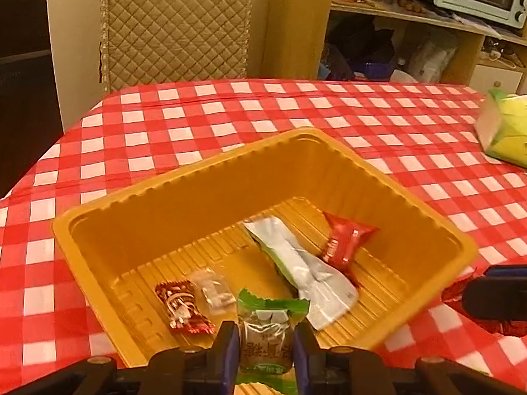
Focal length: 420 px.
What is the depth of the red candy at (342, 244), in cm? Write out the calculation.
Physical size ≈ 4.4 cm
Edge pixels: (336, 268), (350, 220)
Apparent size = √((350 − 336)² + (268 − 220)²) = 50 px
Depth = focal length × physical size ÷ apparent size = 420 × 4.4 ÷ 50 = 37.0 cm
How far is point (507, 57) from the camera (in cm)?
128.0
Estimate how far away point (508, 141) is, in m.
0.55
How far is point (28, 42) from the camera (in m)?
2.30
